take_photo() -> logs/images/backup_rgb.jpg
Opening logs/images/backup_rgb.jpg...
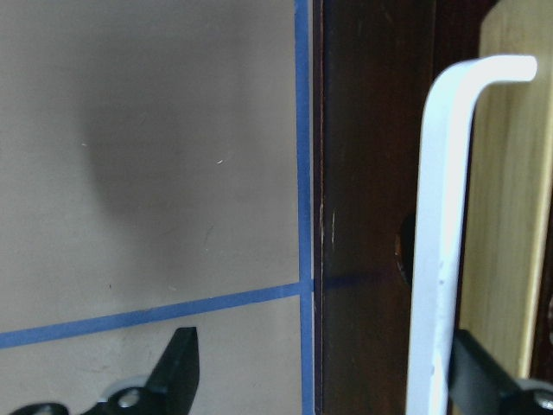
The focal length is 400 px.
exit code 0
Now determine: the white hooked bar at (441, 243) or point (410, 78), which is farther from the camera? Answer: point (410, 78)
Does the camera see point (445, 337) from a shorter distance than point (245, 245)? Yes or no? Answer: yes
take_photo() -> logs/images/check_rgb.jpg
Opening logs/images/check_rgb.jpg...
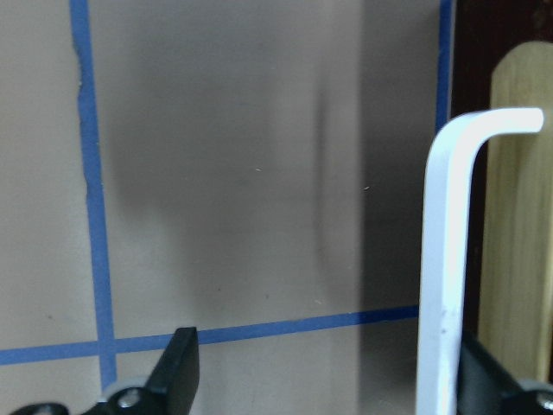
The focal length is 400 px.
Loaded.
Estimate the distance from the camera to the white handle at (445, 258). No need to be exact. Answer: 13 centimeters
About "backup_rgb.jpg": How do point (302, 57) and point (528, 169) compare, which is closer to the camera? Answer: point (528, 169)
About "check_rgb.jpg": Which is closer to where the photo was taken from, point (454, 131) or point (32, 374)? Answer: point (454, 131)
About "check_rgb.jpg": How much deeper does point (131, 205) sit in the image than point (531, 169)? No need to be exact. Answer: 10 centimeters
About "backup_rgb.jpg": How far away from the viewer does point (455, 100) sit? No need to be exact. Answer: 12 centimeters
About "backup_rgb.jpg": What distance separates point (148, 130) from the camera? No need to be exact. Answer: 24 centimeters
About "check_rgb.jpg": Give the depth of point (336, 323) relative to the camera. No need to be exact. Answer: 29 centimeters
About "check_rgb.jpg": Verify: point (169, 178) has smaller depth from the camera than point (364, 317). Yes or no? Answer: yes
